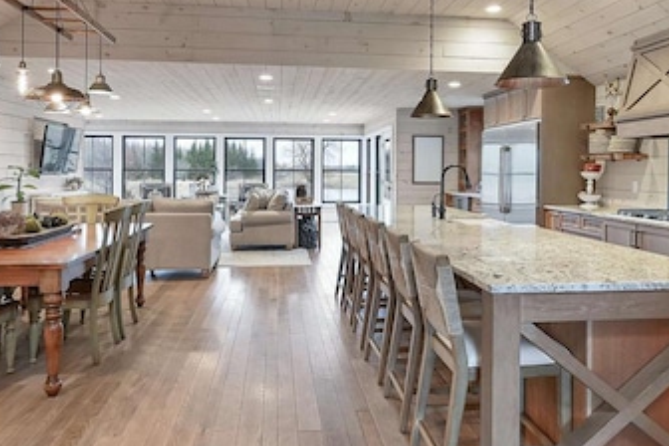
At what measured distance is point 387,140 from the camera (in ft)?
34.4

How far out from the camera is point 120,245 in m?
3.96

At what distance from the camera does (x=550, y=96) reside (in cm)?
605

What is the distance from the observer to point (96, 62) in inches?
240

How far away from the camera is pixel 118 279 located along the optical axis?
161 inches

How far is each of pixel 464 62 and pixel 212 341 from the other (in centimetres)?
356

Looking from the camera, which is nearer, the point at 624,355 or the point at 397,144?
the point at 624,355

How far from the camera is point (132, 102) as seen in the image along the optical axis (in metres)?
9.06

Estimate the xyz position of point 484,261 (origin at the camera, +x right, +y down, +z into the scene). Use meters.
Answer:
(0.61, 0.15, 2.33)

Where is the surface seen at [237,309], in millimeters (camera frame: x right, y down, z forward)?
(-859, 759, 5140)

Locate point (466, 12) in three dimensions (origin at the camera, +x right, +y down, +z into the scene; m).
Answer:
(1.26, -2.01, 5.33)

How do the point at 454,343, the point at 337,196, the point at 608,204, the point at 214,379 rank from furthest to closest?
the point at 337,196 > the point at 608,204 > the point at 214,379 > the point at 454,343

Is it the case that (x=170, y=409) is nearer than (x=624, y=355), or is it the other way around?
(x=624, y=355)

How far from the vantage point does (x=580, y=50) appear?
18.0ft

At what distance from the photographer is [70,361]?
379 cm

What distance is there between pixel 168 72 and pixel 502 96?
4.04m

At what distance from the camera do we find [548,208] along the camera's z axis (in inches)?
234

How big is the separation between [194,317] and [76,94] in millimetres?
2012

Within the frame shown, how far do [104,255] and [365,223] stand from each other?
1.73 m

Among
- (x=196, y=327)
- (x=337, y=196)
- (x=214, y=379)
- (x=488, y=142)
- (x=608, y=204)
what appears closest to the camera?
(x=214, y=379)

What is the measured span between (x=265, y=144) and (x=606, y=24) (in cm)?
902

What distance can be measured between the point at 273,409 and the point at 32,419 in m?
1.19

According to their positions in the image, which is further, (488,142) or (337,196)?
(337,196)
